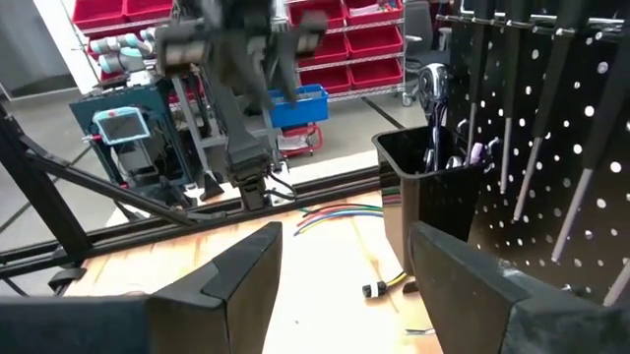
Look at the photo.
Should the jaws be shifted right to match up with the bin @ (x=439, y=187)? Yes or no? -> Yes
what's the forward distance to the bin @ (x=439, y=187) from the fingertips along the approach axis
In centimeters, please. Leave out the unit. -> 15.5
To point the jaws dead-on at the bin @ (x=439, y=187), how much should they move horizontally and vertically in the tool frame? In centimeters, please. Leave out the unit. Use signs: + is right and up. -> [9.4, -4.6]
